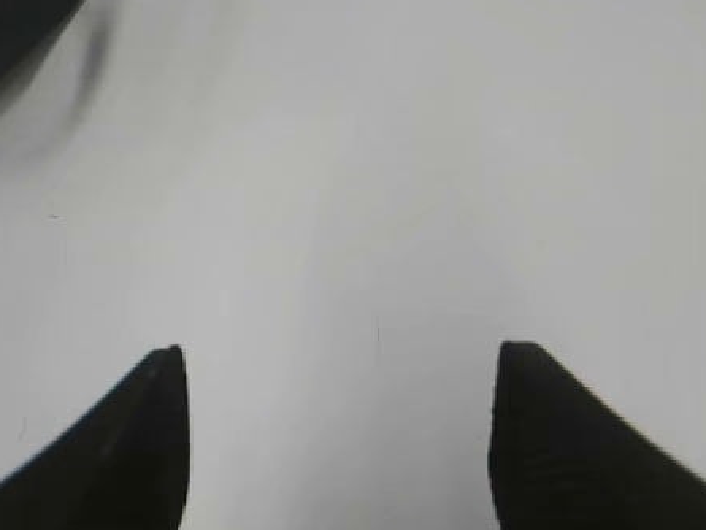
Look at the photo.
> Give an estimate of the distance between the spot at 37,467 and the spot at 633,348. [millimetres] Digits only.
331
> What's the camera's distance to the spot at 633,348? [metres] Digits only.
0.371
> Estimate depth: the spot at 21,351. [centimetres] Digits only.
35.9
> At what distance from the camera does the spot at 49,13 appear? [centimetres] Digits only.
44.1
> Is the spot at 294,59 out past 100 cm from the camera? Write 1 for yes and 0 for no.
0
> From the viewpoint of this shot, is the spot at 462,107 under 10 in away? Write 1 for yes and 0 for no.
0
